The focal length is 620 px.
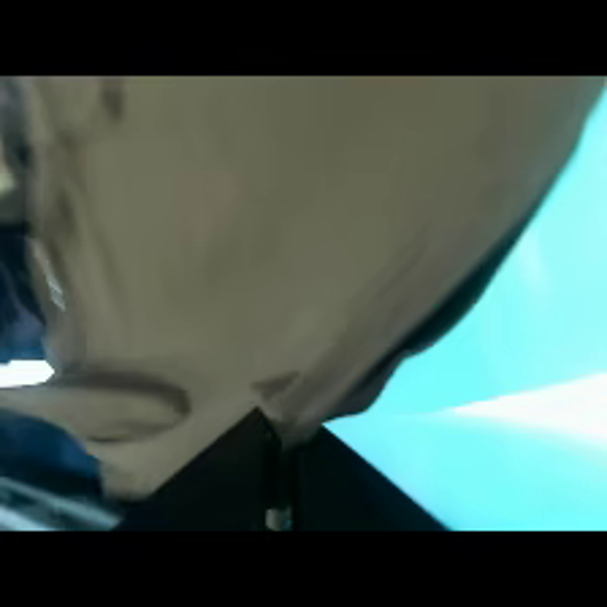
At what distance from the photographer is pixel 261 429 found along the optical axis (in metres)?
0.15

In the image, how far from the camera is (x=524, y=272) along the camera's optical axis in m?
0.30

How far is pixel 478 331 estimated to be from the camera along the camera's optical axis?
32.6 cm

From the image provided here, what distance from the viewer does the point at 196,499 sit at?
0.11m

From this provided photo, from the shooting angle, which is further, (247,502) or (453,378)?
(453,378)

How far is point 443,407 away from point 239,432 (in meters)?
0.23

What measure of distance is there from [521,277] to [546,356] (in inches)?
1.58

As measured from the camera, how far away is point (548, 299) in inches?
11.74

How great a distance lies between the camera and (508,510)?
0.32 m

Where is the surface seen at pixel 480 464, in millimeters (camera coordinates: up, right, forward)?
(-68, 116, 331)

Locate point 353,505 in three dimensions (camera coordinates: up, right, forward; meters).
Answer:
(-0.029, 0.016, 0.107)

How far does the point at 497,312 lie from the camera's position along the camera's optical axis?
317 mm

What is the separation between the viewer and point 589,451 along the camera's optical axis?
0.29m

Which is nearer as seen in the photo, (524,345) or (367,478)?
(367,478)

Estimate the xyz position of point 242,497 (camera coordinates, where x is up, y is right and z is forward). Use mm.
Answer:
(-29, -4, 111)

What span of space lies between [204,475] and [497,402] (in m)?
0.24

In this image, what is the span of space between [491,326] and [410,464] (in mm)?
95

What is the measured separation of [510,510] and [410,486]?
0.06 meters

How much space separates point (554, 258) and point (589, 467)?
0.10 metres

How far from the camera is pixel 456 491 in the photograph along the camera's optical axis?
342 mm
